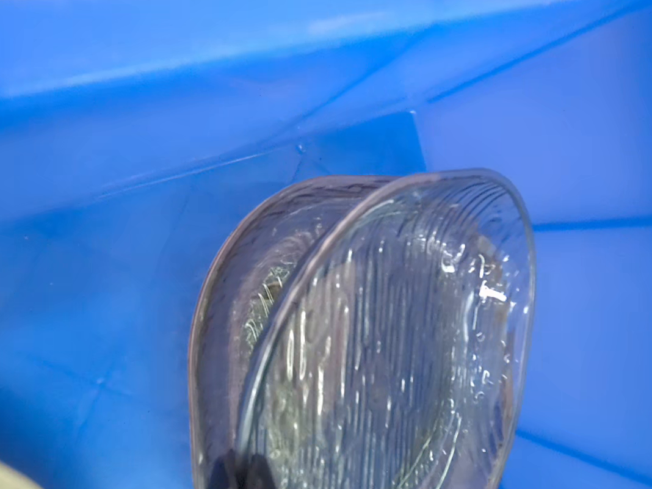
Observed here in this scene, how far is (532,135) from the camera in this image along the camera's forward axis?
173 millimetres

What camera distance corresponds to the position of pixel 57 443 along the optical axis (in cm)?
11.7

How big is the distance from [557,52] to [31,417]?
0.680 feet

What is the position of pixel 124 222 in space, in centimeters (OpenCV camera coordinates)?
(-6.9, -0.7, 13.0)

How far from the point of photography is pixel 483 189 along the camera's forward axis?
15.4cm

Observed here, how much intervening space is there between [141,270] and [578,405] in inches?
7.22

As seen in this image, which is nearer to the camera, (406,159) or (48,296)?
(48,296)

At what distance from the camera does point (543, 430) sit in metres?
0.21

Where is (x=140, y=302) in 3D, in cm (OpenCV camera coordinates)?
(-6.5, 1.9, 13.3)

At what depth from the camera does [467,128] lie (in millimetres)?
191

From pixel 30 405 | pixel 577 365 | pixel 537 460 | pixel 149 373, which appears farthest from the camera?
pixel 537 460

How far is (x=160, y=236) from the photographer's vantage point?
0.14 metres

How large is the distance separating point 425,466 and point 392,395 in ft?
0.12

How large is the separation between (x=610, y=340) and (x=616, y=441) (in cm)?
4.1

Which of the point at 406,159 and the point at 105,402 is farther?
the point at 406,159

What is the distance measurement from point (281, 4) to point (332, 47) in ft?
0.04

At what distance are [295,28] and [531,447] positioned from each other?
0.22 metres

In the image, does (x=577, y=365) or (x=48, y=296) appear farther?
(x=577, y=365)

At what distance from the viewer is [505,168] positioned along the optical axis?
0.605 feet

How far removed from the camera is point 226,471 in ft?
0.28

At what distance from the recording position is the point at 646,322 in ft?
0.55

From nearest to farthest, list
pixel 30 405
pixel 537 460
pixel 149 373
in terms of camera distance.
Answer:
pixel 30 405 → pixel 149 373 → pixel 537 460

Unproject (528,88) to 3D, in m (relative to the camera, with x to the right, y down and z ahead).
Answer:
(0.071, -0.054, 0.168)
